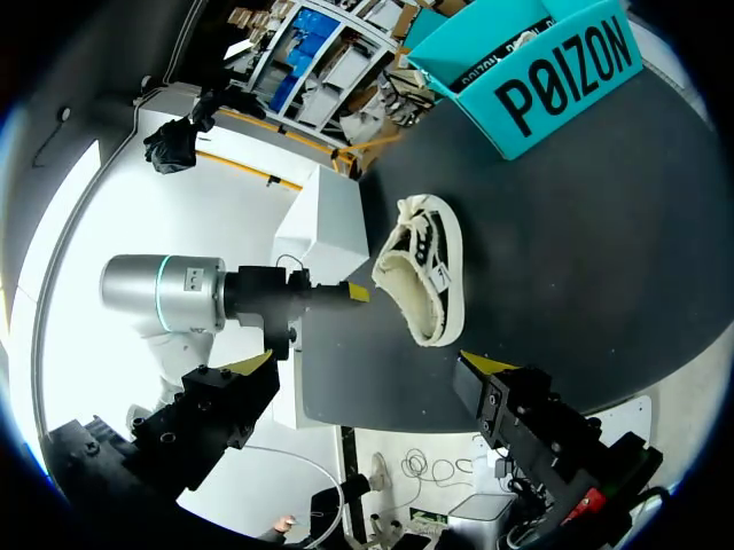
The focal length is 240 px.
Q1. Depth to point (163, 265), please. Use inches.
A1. 8.2

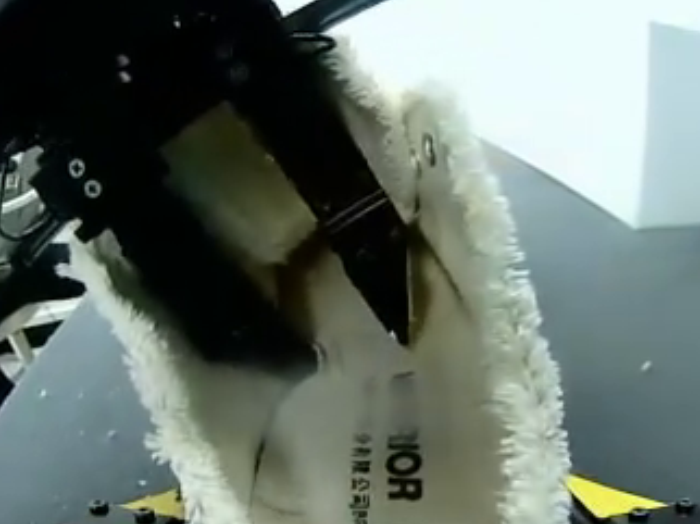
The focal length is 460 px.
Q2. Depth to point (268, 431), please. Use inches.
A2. 4.8

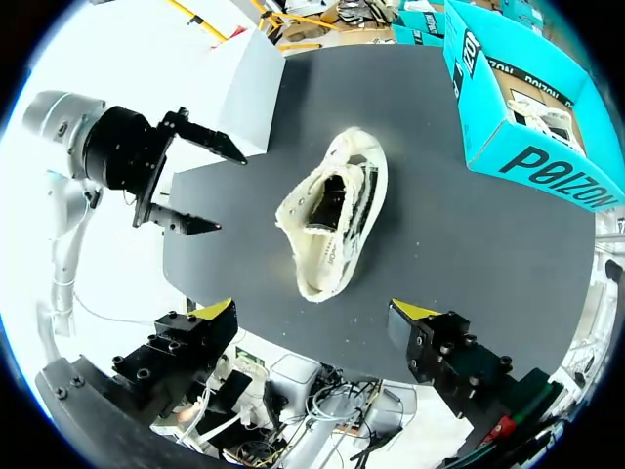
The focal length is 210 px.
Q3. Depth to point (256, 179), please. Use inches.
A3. 15.8

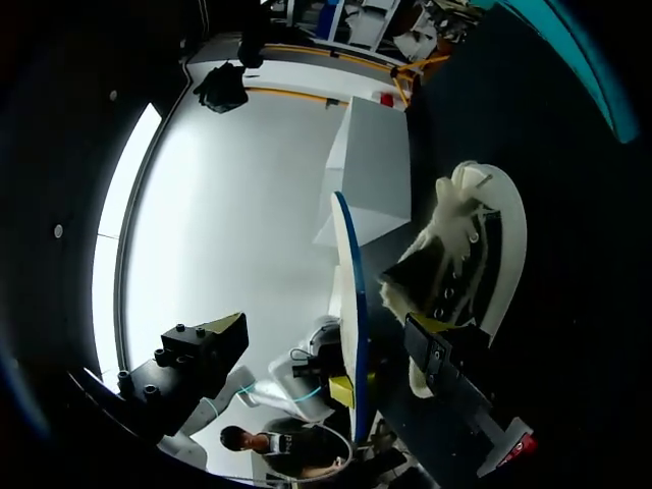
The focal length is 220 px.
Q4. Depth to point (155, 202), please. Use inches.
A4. 57.2

